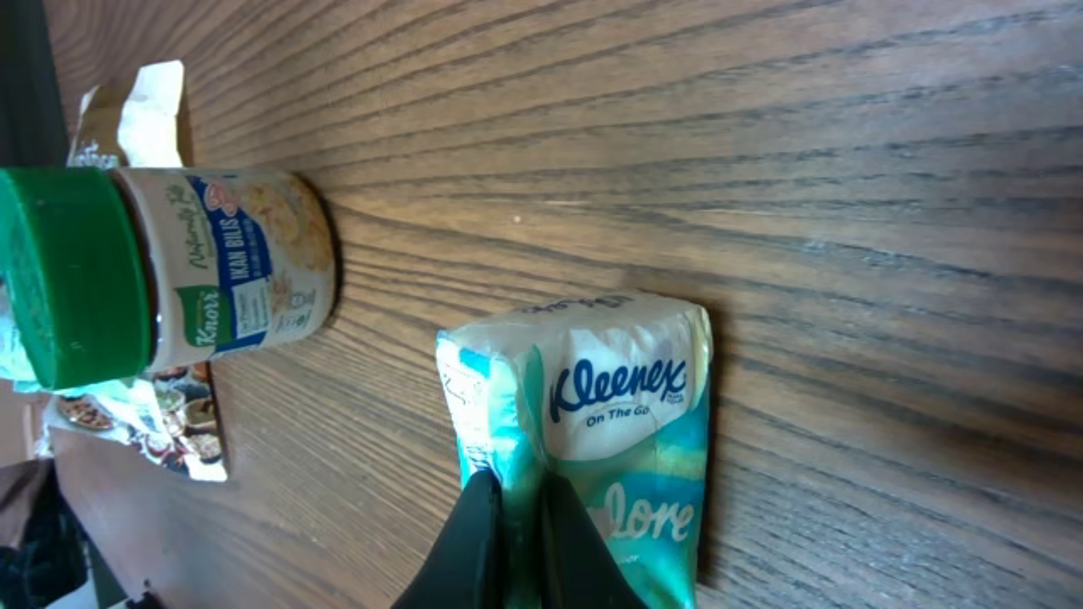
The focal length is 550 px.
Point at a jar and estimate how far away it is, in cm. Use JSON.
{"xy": [254, 278], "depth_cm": 17.6}
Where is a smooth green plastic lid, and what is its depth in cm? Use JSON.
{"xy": [70, 269], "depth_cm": 14.2}
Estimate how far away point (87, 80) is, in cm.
37.1
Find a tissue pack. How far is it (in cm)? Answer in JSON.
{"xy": [618, 406], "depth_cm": 9.9}
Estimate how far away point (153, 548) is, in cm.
46.9
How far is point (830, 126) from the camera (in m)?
0.095
